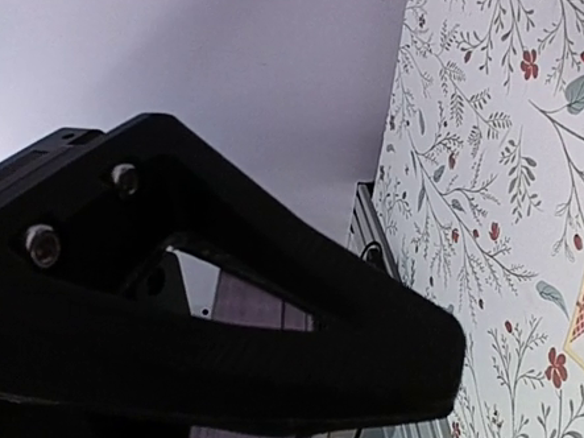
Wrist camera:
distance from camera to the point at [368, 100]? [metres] I'd estimate 0.538 m.
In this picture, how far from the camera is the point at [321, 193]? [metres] 0.616 m, roughly.
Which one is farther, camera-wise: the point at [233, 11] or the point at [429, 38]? It would be the point at [233, 11].
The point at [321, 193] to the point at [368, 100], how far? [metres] Estimated: 0.146 m.
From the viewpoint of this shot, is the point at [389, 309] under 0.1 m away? yes
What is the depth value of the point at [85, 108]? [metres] Around 0.523 m.
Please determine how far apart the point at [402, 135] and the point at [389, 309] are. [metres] ~0.392 m
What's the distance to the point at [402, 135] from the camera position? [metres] About 0.438 m.
